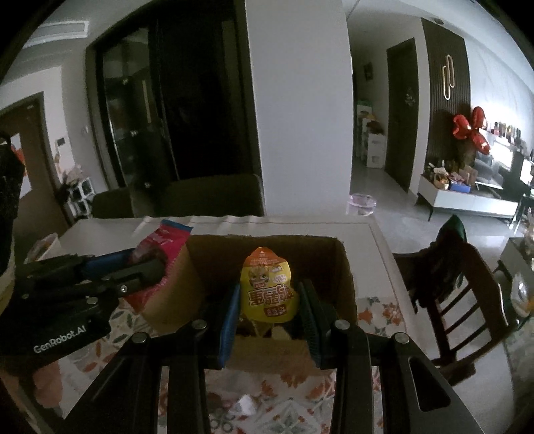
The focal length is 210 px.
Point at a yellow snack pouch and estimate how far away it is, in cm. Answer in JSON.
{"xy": [267, 287], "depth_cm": 10.8}
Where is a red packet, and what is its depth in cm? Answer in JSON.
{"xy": [164, 240], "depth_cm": 14.1}
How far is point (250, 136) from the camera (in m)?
1.19
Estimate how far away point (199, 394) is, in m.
0.04
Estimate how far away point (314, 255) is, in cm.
28.1
